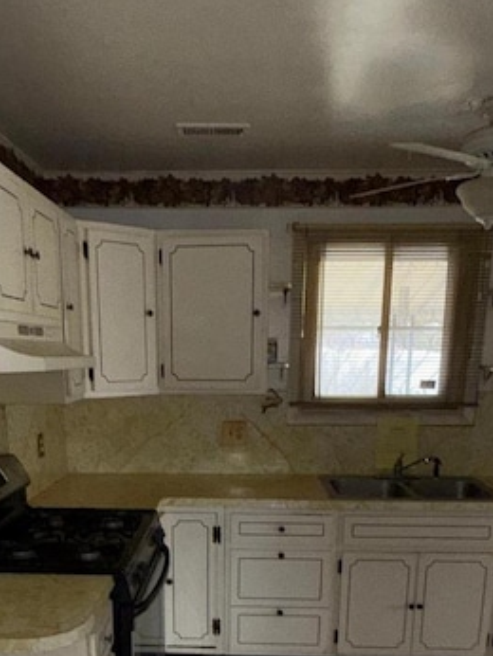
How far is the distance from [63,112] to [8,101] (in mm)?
202

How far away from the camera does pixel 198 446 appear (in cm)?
340

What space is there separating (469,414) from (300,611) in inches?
54.0

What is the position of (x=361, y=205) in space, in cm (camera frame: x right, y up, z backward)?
(56, 53, -348)

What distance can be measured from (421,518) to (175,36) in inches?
82.0

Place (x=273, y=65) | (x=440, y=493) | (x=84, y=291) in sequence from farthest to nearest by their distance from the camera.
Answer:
(x=440, y=493) > (x=84, y=291) > (x=273, y=65)

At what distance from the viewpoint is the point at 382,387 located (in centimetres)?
334

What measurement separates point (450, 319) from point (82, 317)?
5.98 ft

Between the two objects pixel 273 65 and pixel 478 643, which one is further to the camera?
pixel 478 643

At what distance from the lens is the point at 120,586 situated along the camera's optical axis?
5.95 feet

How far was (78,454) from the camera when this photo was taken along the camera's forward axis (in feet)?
11.2

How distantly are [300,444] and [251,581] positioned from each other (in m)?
0.84

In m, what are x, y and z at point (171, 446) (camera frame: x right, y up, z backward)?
(-0.41, -0.67, -3.40)

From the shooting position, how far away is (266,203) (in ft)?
11.4

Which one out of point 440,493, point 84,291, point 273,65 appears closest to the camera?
point 273,65

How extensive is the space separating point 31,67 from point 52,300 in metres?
0.70

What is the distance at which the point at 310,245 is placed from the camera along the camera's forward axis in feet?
11.1

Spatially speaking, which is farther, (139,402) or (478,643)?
(139,402)

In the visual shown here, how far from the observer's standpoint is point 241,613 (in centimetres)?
283

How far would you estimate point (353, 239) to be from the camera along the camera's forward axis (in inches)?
133

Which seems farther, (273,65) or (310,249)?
(310,249)

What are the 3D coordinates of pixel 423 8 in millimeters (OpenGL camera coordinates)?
(437, 743, -1932)

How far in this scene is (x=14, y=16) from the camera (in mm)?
1929
